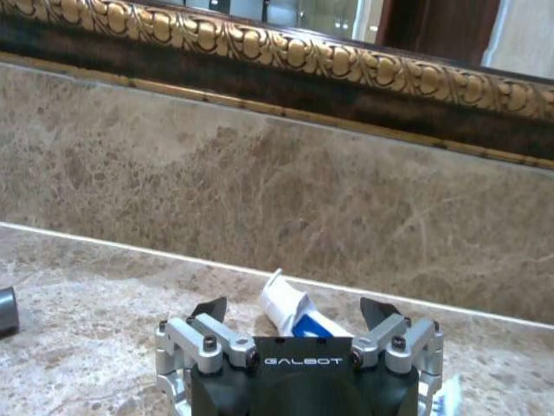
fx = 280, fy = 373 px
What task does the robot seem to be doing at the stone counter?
Probably reaching to pick up an item

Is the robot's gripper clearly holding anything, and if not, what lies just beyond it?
Not clearly; a white and blue object lies just beyond

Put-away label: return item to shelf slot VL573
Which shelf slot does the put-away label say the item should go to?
VL573

What depth would a depth sensor at the camera report for the spot at column 247, row 214? Answer in a sentence.
The spot at column 247, row 214 sits 28.7 centimetres from the camera.

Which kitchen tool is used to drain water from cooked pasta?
A colander

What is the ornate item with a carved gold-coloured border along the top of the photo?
It appears to be the decorative frame of a large mirror.

